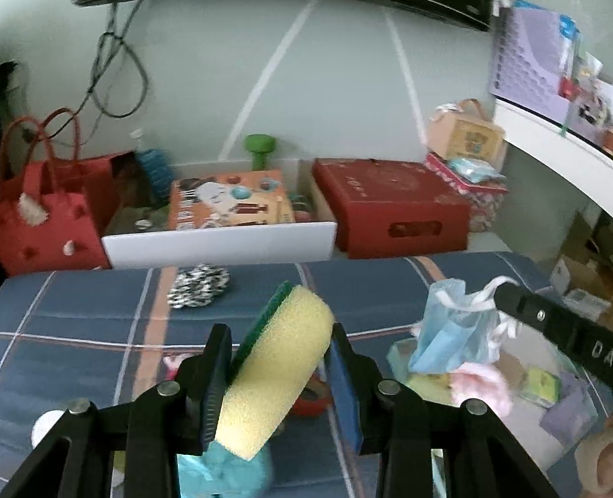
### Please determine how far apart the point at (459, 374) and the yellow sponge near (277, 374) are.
28.1 cm

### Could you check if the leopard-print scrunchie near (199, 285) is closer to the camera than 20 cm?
Nope

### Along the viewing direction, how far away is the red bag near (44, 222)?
39.3 cm

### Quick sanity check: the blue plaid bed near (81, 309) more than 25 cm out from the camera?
Yep

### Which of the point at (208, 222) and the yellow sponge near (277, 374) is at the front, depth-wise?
The yellow sponge near (277, 374)

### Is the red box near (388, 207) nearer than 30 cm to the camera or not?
Nope

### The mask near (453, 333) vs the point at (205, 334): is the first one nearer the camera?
Yep

